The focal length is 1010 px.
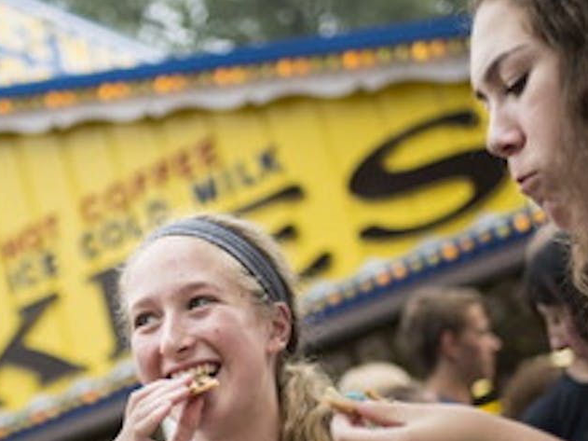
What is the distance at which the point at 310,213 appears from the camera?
780 cm

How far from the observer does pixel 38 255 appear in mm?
9220

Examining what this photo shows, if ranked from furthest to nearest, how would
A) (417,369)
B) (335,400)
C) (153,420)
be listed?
(417,369)
(153,420)
(335,400)

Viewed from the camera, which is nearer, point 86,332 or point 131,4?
point 86,332

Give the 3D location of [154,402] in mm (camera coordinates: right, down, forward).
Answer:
(-270, 351, 1914)

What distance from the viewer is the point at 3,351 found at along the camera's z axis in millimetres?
9213

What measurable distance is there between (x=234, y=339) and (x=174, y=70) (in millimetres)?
6274

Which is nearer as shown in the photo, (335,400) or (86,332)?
(335,400)

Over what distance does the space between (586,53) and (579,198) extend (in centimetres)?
23

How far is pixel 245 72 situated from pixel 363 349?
2484 millimetres

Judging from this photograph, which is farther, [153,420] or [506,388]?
[506,388]

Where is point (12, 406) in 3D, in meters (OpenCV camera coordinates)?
(-2.59, 1.71, 9.00)

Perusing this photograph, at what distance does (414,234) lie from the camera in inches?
291

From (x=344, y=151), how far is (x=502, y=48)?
599 cm

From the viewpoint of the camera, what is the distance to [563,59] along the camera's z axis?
5.52ft

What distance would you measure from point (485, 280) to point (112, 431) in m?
4.09

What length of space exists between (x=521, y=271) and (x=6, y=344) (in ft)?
15.4

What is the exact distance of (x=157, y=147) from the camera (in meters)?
8.62

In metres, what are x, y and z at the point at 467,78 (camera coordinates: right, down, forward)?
(1.17, -0.96, 7.15)

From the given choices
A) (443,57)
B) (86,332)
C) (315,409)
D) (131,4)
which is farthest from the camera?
(131,4)

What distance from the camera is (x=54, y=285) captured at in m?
9.06

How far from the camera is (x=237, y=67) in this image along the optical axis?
26.2ft

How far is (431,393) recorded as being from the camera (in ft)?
14.2
